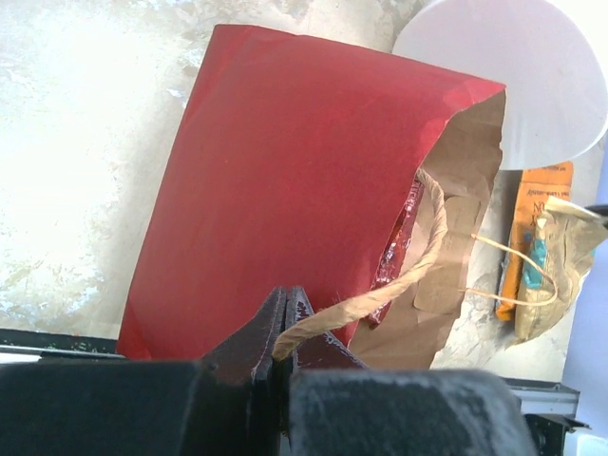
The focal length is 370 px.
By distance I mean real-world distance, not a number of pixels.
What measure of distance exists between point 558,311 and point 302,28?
57.4 centimetres

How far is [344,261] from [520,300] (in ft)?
1.745

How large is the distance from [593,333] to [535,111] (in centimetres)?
61.5

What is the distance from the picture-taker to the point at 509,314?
626mm

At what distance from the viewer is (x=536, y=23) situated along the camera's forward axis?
1.028ft

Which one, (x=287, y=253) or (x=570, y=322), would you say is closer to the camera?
(x=287, y=253)

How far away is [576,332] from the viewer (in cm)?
77.9

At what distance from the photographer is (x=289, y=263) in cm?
18.3

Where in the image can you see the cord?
[334,315]

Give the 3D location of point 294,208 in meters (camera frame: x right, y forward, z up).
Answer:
(-0.007, 0.192, 0.012)

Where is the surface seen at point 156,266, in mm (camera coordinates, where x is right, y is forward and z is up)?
(-103, 249, -24)

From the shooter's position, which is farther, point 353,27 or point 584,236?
point 584,236

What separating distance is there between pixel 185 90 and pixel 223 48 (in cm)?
10.9

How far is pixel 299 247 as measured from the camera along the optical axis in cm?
18.3

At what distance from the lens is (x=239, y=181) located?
0.221m

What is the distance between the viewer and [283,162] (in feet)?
0.678

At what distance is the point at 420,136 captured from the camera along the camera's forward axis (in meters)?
0.171

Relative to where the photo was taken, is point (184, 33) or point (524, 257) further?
point (524, 257)
